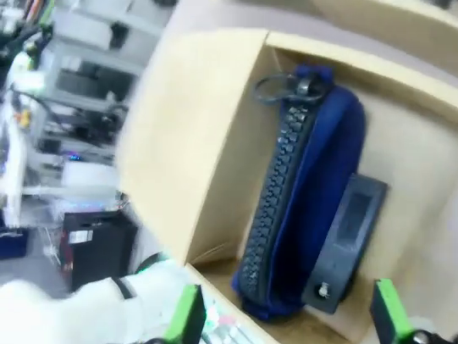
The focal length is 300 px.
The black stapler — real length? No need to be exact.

It's 13 cm long.

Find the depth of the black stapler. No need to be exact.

Looks like 26 cm.

